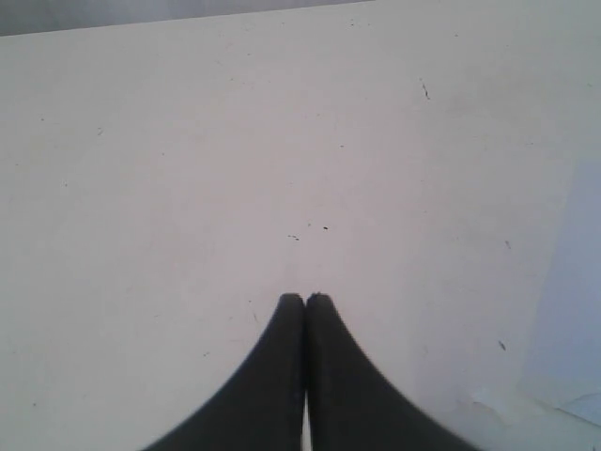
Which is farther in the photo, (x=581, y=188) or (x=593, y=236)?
(x=581, y=188)

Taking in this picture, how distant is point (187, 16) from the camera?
70.3 cm

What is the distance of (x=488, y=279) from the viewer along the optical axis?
0.933ft

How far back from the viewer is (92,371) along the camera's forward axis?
0.873 feet

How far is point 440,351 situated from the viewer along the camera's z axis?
9.87 inches

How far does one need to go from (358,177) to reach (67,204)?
241 mm

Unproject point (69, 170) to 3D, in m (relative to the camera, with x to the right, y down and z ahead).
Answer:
(-0.208, -0.031, 0.424)

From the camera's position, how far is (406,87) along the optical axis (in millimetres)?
468

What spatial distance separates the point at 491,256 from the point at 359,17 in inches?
17.19

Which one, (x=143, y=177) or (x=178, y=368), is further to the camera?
(x=143, y=177)

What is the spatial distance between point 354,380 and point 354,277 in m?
0.219

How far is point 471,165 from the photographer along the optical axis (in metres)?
0.369

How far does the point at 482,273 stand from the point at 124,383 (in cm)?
21.9

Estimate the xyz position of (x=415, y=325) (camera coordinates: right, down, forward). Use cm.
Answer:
(6.6, 6.9, 26.4)

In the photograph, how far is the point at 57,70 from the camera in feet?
1.957

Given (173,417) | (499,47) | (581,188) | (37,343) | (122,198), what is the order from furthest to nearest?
(499,47) > (122,198) > (581,188) > (37,343) > (173,417)

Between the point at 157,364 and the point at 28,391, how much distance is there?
7.3cm

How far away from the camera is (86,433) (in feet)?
0.787

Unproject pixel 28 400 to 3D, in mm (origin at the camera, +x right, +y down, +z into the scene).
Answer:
(-149, 108, 258)

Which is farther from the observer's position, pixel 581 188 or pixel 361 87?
pixel 361 87

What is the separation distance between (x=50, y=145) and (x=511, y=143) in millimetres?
429

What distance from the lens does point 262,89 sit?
49.9 cm

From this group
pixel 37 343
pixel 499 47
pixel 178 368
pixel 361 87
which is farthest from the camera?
pixel 499 47
